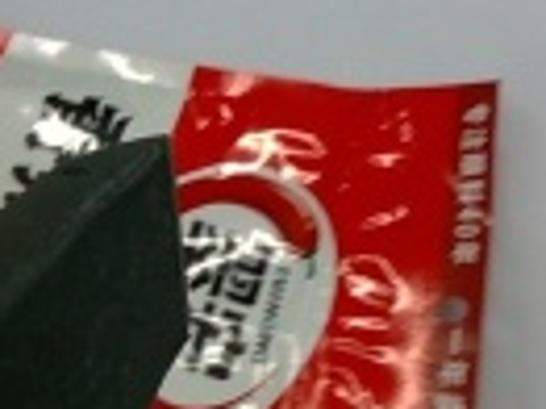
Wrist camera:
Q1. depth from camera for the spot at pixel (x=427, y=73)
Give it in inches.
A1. 12.0 inches, roughly.

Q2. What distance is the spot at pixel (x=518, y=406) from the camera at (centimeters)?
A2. The camera is 24.8 centimeters from the spot at pixel (x=518, y=406).

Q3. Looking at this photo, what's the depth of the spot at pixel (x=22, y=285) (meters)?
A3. About 0.073 meters.

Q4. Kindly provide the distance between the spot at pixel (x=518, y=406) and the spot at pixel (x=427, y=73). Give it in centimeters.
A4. Best guess: 11.8 centimeters.

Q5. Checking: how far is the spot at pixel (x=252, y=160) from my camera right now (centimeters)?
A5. Looks like 28.5 centimeters.

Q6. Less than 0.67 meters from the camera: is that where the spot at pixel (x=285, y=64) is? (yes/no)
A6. Yes

